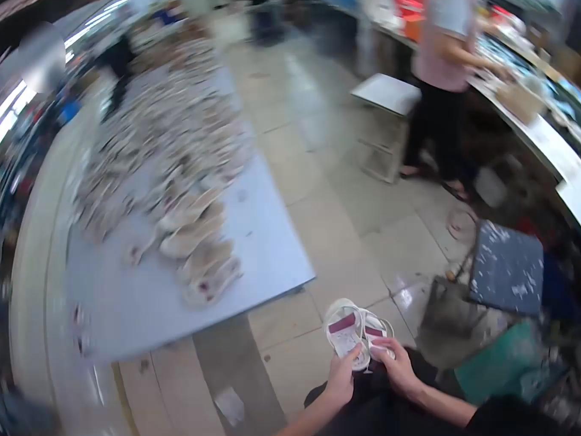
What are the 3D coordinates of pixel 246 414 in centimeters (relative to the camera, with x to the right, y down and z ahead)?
(-28.4, 103.3, 109.8)

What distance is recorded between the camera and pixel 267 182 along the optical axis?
0.88m

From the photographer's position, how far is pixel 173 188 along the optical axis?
0.92 metres

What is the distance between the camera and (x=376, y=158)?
1631 mm

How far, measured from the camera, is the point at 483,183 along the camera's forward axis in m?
1.37

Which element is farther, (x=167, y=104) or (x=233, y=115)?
(x=167, y=104)

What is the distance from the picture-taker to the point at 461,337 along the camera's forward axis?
1.01 metres

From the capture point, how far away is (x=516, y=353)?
81.7 cm

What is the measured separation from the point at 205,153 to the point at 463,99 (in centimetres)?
150.1

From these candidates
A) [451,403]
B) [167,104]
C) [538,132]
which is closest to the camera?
[451,403]

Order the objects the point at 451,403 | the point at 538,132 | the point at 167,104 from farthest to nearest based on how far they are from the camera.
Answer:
the point at 167,104 > the point at 538,132 > the point at 451,403

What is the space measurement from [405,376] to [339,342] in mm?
163

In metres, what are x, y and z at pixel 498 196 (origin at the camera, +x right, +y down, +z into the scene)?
(1.351, -0.147, 1.317)

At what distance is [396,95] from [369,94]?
0.14 m

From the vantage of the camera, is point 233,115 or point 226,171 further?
point 233,115

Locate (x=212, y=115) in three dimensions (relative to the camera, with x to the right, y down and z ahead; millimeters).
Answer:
(-389, -480, 1153)

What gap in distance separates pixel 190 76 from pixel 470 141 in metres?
1.88

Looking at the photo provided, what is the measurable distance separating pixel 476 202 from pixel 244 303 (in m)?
1.55

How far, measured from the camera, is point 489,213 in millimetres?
1361

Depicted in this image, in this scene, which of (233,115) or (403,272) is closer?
(233,115)

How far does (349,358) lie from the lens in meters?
0.42

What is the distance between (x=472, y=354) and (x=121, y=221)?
1769mm

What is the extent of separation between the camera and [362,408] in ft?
1.22
